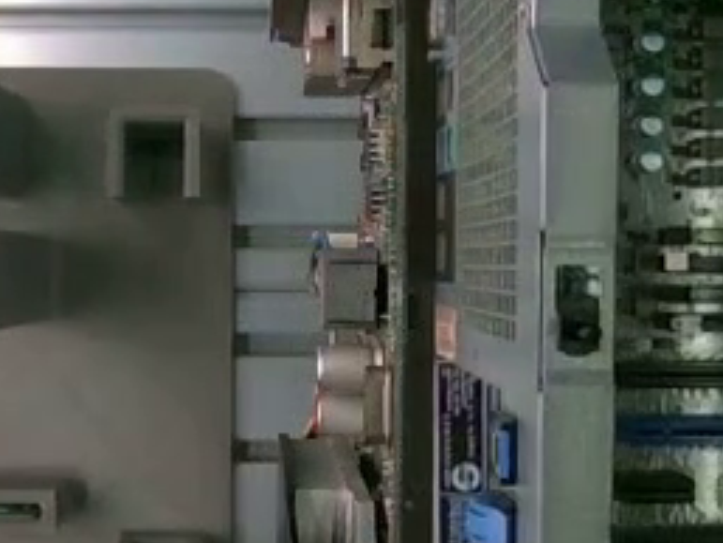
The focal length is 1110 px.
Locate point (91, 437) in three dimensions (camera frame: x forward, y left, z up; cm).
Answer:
(40.2, 10.0, -6.1)

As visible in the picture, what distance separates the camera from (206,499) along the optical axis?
40.6cm

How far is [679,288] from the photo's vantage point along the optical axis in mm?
395

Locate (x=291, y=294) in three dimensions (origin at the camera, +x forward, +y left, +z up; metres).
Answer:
(0.413, 0.027, -0.009)

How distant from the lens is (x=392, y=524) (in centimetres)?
13.5

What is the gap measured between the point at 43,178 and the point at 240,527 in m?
0.149

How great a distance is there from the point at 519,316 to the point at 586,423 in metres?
0.035

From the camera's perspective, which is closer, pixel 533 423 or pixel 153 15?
pixel 533 423

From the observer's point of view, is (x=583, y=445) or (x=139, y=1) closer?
(x=583, y=445)

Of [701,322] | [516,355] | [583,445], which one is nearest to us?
[583,445]

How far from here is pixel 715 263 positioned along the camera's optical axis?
402 mm

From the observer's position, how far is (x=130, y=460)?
40.3cm

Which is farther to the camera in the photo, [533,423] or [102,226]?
[102,226]

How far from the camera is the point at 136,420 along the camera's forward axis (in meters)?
0.404

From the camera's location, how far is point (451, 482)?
0.399m

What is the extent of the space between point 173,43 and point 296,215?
0.256ft

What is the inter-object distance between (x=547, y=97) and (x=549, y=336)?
0.172 ft

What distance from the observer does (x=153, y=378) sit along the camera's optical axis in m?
0.404

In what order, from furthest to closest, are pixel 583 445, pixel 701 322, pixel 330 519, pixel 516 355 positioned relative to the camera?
pixel 701 322, pixel 516 355, pixel 583 445, pixel 330 519

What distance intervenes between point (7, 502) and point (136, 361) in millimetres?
68

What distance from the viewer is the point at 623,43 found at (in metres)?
0.401

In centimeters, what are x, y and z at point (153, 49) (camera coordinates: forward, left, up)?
(40.8, 7.7, 8.2)

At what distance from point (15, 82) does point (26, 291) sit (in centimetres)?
9.7
